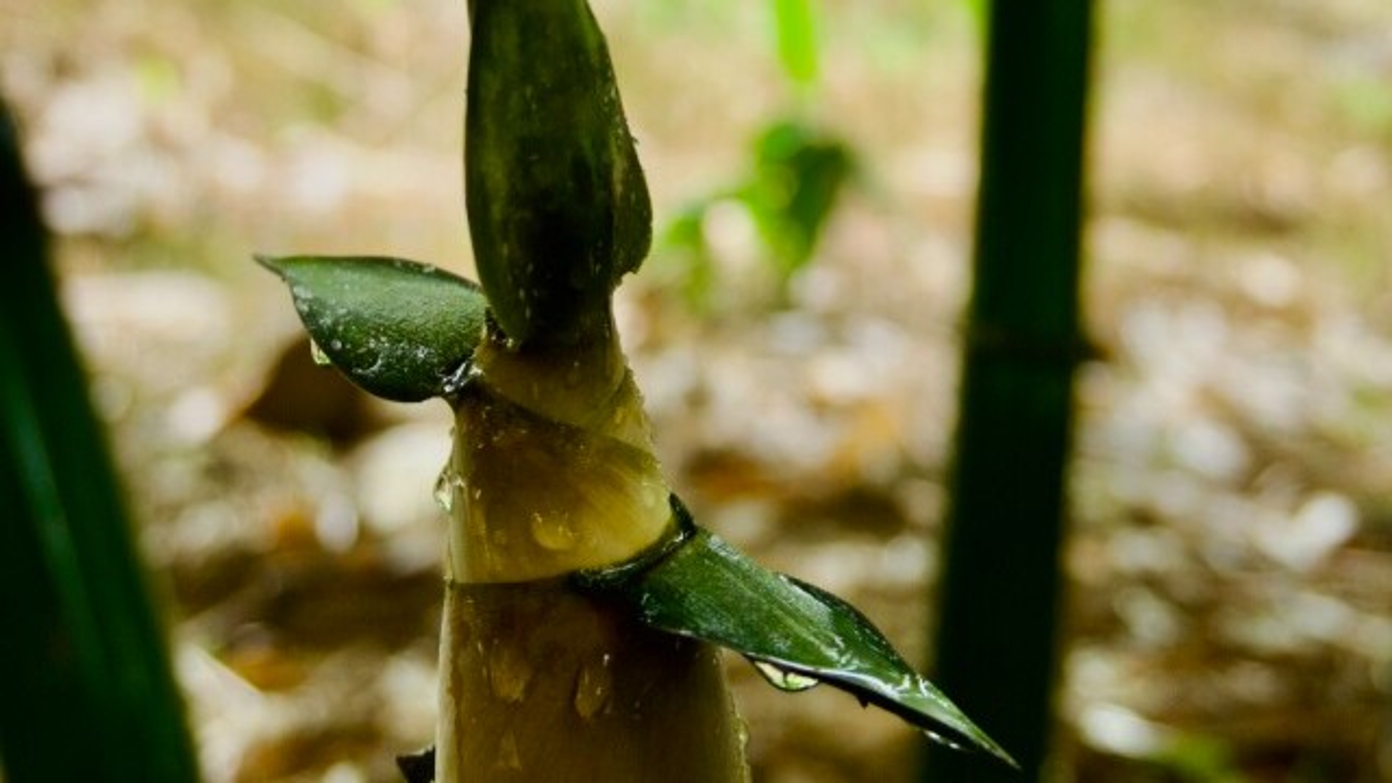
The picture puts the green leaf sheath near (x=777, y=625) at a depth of 34.6 centimeters.
